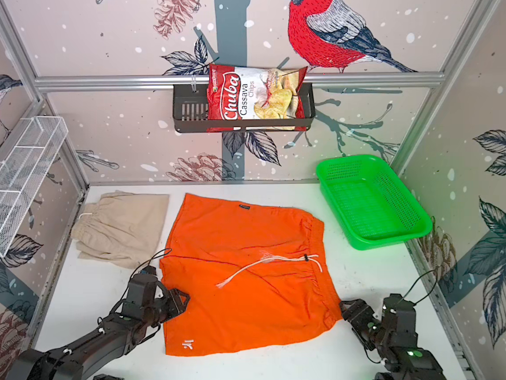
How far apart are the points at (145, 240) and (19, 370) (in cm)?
62.0
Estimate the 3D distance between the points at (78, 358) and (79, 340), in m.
0.06
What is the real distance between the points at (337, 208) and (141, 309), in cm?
68.2
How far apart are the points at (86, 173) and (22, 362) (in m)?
0.90
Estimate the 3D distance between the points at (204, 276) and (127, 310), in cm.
30.5
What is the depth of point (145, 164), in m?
1.22
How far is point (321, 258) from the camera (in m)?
0.99
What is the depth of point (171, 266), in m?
0.98
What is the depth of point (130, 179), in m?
1.26
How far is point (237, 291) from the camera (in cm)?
94.1
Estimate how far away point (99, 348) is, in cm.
54.0
